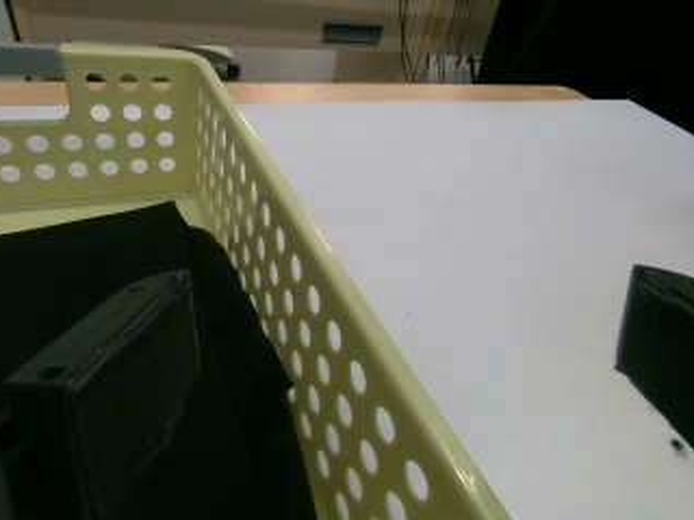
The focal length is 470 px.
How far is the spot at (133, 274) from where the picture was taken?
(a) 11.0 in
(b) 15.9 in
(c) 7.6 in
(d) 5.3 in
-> (c) 7.6 in
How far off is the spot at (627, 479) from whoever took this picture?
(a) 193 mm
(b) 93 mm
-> (a) 193 mm
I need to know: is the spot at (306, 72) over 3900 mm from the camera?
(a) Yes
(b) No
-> (b) No
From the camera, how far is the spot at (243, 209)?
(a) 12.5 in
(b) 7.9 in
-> (b) 7.9 in
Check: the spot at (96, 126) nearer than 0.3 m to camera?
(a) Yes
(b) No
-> (a) Yes
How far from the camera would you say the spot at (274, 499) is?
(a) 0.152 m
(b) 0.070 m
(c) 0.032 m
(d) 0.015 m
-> (a) 0.152 m
